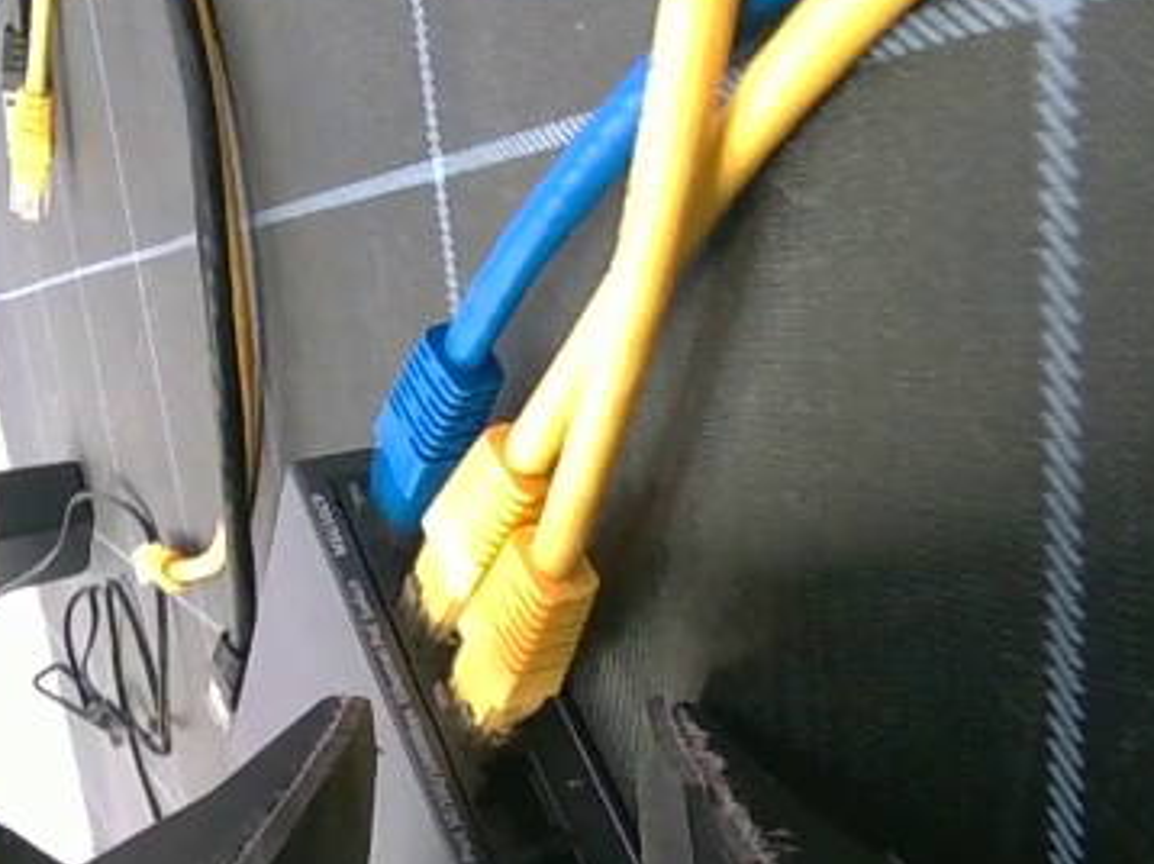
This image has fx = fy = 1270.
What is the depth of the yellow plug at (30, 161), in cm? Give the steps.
Actual span ≈ 4.3 cm
Endpoints: (30, 91), (30, 220)
Span in the image = 220 - 91 = 129 px
Depth = focal length × actual span / span in the image = 1270 × 4.3 / 129 = 42.3 cm
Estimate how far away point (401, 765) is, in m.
0.167
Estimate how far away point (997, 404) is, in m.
0.100
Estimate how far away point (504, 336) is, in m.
0.169
